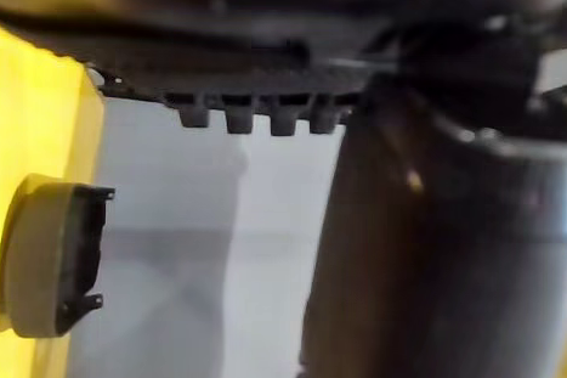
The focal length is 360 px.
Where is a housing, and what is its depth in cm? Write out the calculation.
Location: (46, 255)
Edges: (43, 339), (61, 182)
Size in pixels = √((61 − 43)² + (339 − 182)²) = 158 px
Real size ≈ 13.1 cm
Depth = focal length × real size / size in pixels = 360 × 13.1 / 158 = 29.8 cm
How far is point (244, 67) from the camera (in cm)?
6.1
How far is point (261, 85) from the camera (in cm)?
6.7
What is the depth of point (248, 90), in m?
0.070
